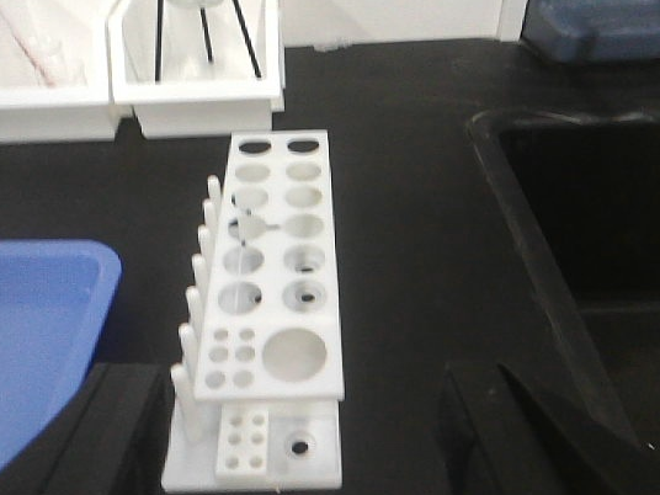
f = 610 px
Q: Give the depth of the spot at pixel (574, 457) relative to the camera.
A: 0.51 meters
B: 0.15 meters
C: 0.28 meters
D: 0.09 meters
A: D
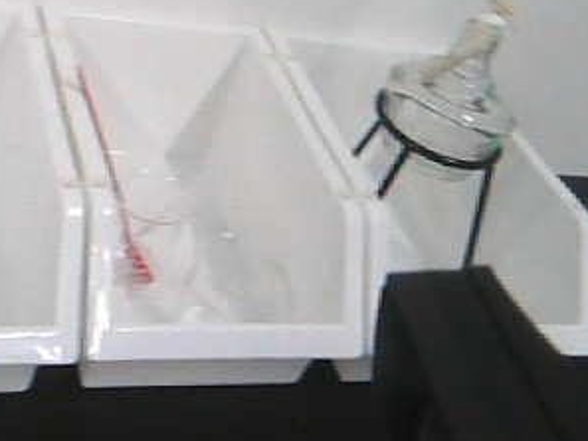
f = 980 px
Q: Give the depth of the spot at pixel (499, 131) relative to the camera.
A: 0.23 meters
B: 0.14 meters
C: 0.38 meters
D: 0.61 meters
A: D
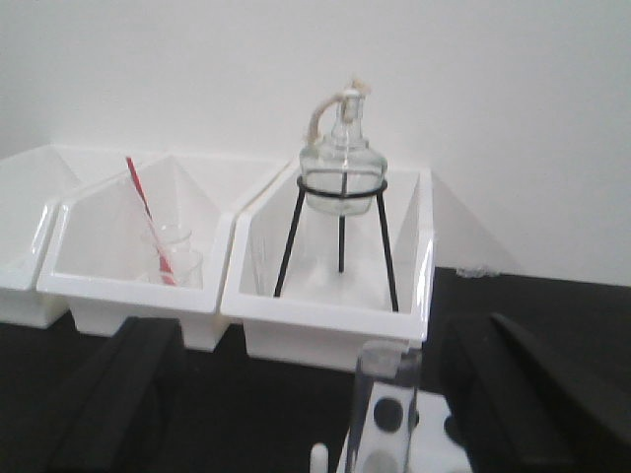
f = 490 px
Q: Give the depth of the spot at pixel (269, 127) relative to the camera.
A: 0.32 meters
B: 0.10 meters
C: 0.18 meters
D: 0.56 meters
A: D
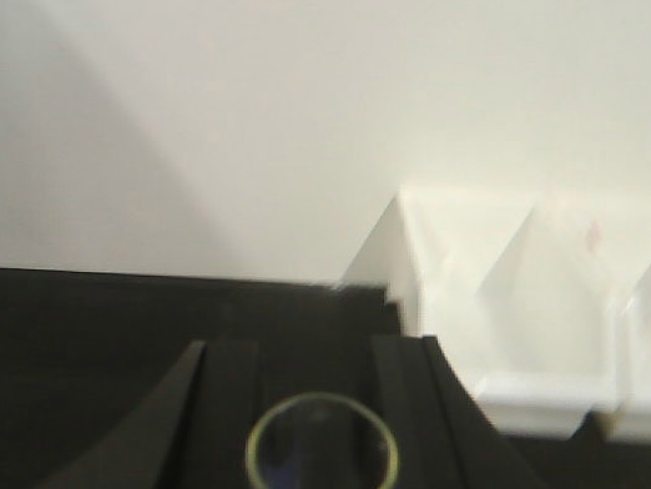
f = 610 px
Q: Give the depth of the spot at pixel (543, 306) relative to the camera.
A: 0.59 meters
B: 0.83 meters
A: A
